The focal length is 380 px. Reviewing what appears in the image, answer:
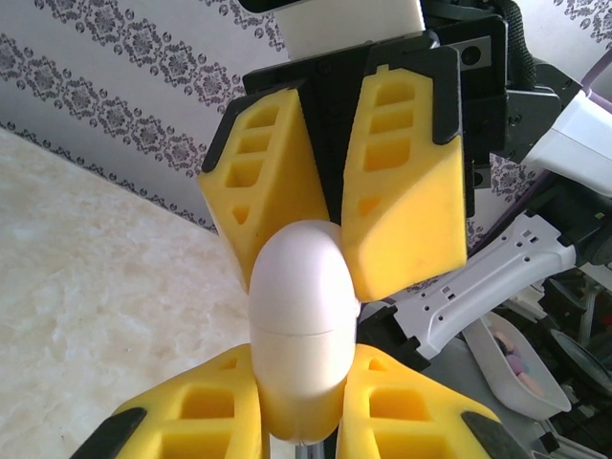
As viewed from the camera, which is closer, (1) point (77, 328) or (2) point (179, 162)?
(1) point (77, 328)

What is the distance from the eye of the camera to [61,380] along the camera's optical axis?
34.1 centimetres

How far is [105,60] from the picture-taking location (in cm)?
58.9

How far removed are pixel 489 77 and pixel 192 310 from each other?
446 millimetres

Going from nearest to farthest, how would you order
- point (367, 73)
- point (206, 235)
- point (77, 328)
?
point (367, 73), point (77, 328), point (206, 235)

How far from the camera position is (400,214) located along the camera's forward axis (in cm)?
7.8

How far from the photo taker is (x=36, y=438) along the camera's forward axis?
29.8cm

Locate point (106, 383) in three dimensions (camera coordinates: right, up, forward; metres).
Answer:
(-0.187, -0.146, 0.360)

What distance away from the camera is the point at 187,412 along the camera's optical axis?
69 mm

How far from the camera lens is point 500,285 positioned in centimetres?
40.1

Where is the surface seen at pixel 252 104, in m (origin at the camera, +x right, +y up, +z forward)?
(-0.015, 0.042, 0.124)

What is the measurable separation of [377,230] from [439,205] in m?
0.017

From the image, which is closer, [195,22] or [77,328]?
[77,328]

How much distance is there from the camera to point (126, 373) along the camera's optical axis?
37.9cm

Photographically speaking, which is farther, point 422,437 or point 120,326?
point 120,326

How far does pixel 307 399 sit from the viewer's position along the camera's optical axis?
2.77 inches

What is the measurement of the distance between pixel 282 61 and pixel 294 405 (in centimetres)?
60.0

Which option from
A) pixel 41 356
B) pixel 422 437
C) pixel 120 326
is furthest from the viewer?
pixel 120 326

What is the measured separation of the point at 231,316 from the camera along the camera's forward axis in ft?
1.720

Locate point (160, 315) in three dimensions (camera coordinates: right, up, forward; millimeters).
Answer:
(-170, -101, 458)

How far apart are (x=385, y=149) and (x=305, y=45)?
0.244 ft

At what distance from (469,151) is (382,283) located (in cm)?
8.3

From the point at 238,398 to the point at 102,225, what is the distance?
53.0 centimetres
